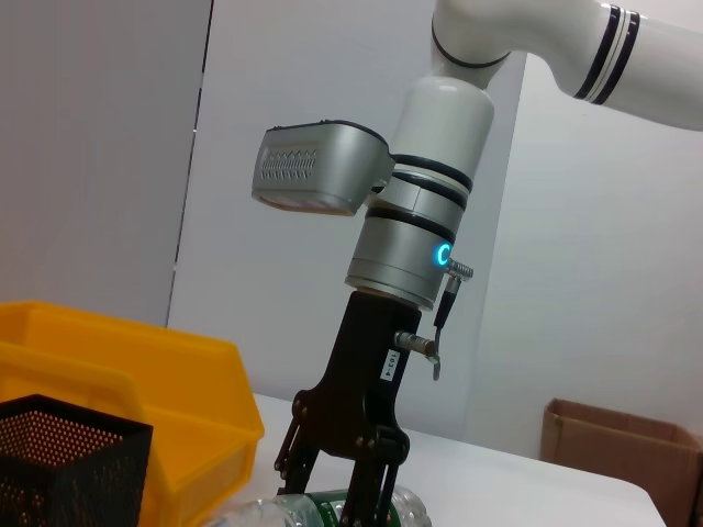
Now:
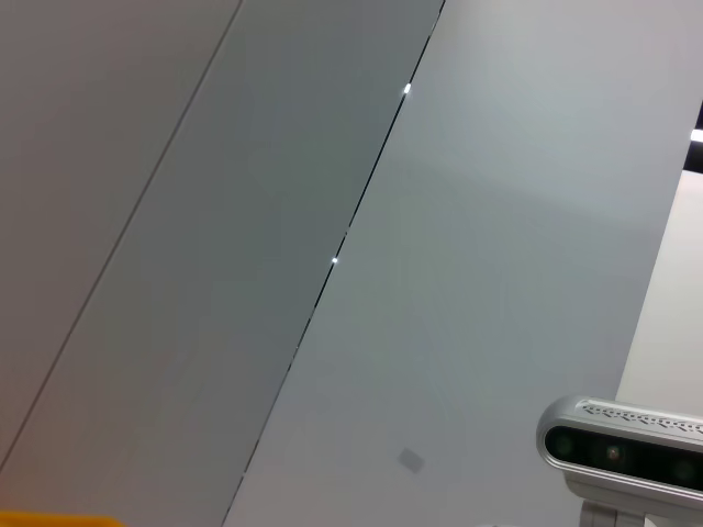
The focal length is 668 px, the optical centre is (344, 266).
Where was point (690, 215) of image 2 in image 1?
out of view
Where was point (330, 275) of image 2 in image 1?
[211, 21]
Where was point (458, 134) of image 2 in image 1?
out of view
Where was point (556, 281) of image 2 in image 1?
out of view
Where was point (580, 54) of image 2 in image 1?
out of view
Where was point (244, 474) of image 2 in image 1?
[179, 244]
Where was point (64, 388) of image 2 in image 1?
out of view
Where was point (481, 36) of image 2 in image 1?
out of view
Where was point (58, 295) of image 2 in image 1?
out of view
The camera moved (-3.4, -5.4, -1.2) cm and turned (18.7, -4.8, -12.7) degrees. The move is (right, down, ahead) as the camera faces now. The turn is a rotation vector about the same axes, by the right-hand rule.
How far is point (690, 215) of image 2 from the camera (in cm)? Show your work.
Same point in image 1: out of view, so can't triangulate
Depth by eye: about 262.8 cm
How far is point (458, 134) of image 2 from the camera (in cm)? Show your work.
Same point in image 1: out of view, so can't triangulate
Depth by eye: about 97.3 cm
